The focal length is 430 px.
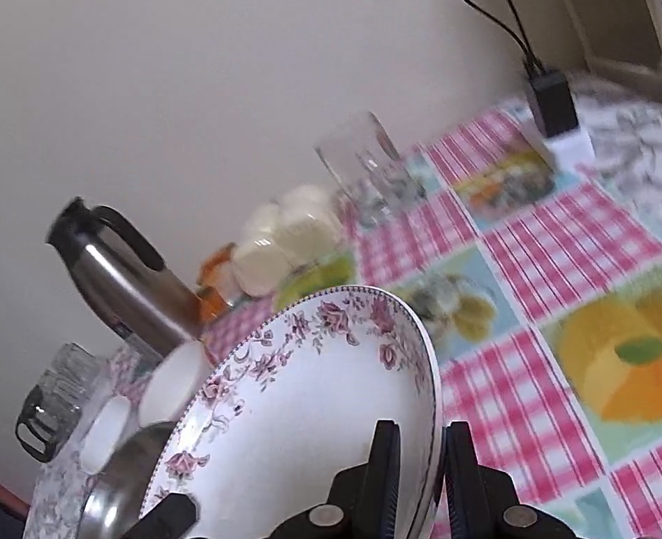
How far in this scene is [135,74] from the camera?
1.932 ft

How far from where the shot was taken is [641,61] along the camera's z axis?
511mm

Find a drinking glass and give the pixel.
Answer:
(367, 170)

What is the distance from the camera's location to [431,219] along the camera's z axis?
45.2 cm

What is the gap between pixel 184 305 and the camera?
23.85 inches

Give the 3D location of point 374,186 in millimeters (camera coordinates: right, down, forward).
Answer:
(48, -96, 487)

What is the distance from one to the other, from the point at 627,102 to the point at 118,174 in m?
0.768

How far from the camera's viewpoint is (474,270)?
35.4 centimetres

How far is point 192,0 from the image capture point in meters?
0.539

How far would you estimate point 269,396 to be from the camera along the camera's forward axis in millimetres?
213

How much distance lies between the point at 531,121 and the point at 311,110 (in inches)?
13.05

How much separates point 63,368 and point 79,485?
10.12 inches

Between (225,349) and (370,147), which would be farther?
(225,349)

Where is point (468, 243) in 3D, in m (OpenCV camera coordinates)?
(0.127, -0.025, 0.383)

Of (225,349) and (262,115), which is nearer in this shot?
(225,349)

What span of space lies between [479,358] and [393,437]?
0.665 feet

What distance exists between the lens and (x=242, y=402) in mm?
219

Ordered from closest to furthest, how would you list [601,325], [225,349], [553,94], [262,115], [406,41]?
[601,325]
[553,94]
[225,349]
[406,41]
[262,115]
